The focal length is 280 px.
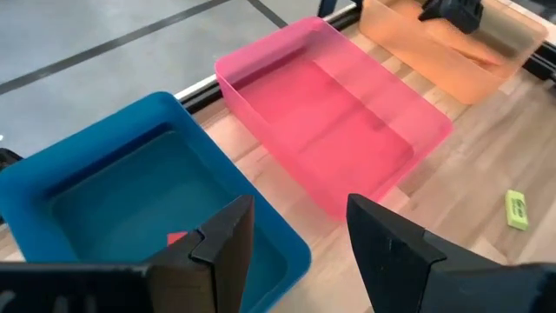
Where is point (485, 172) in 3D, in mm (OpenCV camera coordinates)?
(285, 19, 386)

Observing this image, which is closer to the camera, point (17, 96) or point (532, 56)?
point (532, 56)

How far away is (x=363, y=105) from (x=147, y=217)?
0.331 m

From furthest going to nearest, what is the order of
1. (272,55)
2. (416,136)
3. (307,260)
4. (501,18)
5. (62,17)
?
1. (62,17)
2. (501,18)
3. (272,55)
4. (416,136)
5. (307,260)

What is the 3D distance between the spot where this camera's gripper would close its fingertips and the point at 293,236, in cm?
16.1

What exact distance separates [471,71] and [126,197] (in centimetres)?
50.0

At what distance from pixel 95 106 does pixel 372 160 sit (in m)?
1.516

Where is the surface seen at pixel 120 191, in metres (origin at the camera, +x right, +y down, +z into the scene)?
(-0.187, 0.038, 0.328)

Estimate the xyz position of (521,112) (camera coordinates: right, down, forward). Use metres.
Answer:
(0.389, -0.075, 0.448)

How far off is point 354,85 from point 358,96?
17mm

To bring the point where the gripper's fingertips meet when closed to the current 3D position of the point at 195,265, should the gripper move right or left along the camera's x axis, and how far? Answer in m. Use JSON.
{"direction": "left", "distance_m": 0.027}

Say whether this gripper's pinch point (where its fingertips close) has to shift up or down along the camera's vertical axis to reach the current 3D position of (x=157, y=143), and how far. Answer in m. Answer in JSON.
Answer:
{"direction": "up", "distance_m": 0.039}

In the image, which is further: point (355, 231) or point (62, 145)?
point (62, 145)

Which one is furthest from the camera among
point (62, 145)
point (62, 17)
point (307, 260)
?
point (62, 17)

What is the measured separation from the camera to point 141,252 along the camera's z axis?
299 millimetres

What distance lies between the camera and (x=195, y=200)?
0.332 m

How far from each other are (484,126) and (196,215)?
0.437 meters

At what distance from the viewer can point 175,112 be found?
1.134 feet

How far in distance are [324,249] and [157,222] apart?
0.626 feet

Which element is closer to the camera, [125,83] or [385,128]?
[385,128]

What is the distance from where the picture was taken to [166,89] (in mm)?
1514

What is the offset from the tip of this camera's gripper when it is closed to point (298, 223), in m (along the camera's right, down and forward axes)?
(0.012, 0.056, 0.221)

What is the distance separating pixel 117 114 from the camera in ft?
1.019

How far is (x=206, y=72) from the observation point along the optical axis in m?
1.598

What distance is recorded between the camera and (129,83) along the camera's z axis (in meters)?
1.518

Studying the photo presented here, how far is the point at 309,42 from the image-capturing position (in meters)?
0.452

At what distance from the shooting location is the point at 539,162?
1.321 ft
